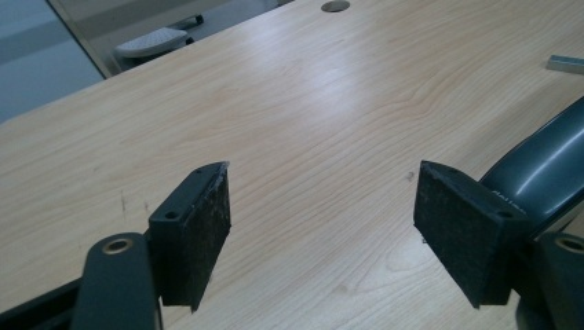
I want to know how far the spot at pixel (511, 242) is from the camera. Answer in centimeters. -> 7 cm
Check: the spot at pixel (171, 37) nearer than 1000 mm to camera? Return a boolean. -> false
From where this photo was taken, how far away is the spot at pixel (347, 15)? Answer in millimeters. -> 475 mm
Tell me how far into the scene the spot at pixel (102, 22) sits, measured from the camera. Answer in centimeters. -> 119 cm
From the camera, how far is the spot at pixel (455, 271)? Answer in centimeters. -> 8 cm
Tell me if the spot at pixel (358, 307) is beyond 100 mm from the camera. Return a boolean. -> true
